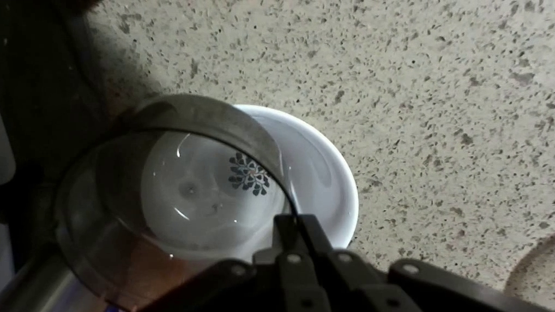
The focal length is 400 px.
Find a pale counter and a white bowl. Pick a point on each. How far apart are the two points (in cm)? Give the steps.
Pale counter: at (442, 82), depth ≈ 27.2 cm
White bowl: at (327, 180), depth ≈ 27.7 cm
Difference across the image ≈ 10.2 cm
Depth difference = 27.7 − 27.2 = 0.5 cm
Distance = √(difference across the image² + depth difference²) = √(10.2² + 0.5²) = 10.2 cm
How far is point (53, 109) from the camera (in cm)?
31.6
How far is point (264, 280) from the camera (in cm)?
12.5
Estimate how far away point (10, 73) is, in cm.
30.7
